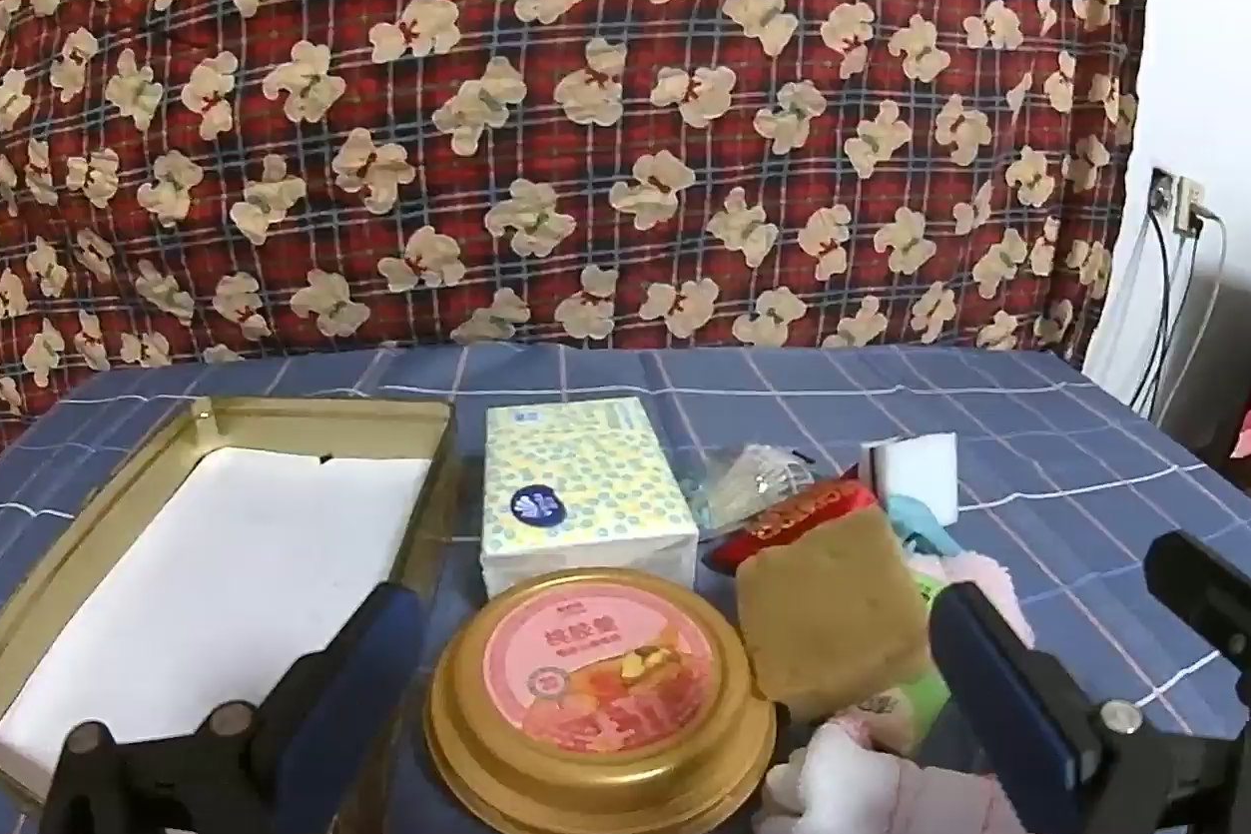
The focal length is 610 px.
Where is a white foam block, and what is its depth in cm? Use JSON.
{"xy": [913, 475], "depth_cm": 31.9}
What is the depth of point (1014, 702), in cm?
7.4
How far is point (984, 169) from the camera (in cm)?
57.0
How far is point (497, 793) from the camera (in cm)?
14.8
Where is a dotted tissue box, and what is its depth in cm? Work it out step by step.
Position in the image: (583, 500)
Opposite edges: (482, 500), (681, 489)
Apparent span = √((681 − 482)² + (500 − 489)²) = 199 px
Physical span ≈ 9.1 cm
Depth = focal length × physical span / apparent span = 610 × 9.1 / 199 = 27.9 cm
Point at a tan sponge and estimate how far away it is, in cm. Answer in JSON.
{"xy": [828, 615], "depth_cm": 19.8}
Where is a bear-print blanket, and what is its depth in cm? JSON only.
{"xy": [543, 31], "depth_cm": 41.6}
